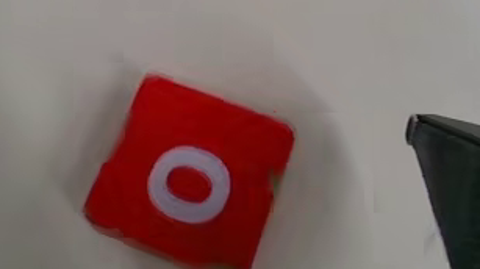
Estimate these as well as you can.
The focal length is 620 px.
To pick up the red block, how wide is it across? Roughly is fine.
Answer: 3 cm
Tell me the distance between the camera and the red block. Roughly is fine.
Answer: 12 cm
